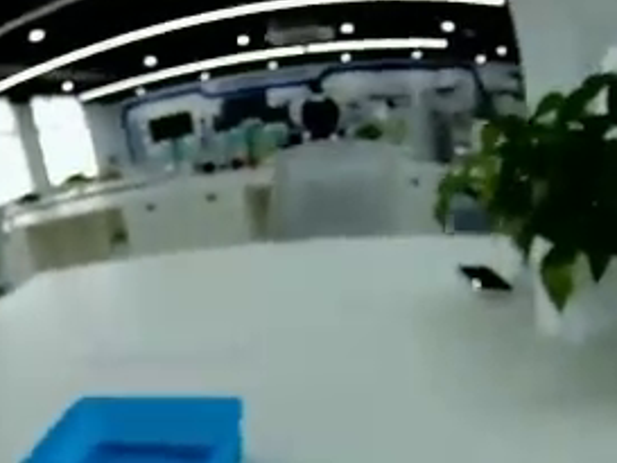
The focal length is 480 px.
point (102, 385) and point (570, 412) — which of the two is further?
point (102, 385)

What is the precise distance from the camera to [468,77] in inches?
195.83

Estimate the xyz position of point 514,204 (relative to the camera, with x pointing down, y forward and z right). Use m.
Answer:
(-0.048, 0.549, 0.250)

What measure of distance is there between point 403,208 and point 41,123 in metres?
4.576

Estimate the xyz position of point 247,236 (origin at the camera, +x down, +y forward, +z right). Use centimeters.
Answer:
(2.7, 278.4, -35.1)

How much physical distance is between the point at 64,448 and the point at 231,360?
23.3 cm

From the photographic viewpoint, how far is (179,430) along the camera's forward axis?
38.8 cm

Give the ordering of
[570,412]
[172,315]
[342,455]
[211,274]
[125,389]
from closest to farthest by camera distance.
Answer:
[342,455]
[570,412]
[125,389]
[172,315]
[211,274]

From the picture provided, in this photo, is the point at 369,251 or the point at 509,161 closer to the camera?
the point at 509,161

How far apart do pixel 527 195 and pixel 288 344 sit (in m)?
0.350

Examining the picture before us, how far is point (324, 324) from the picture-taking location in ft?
2.032

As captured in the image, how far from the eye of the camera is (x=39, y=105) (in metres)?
4.747

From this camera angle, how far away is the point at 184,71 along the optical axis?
5.116 metres

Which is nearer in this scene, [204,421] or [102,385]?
[204,421]

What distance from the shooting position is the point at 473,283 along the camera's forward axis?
73.0 cm

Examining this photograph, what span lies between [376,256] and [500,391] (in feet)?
1.491

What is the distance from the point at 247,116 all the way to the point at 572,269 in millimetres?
5022

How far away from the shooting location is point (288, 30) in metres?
5.004

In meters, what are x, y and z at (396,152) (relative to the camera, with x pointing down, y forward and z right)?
(-0.289, 1.681, 0.318)

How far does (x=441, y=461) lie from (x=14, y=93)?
229.22 inches

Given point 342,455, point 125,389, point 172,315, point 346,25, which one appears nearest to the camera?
point 342,455

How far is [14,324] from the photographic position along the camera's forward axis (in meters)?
0.725

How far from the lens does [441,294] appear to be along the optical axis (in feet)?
2.283
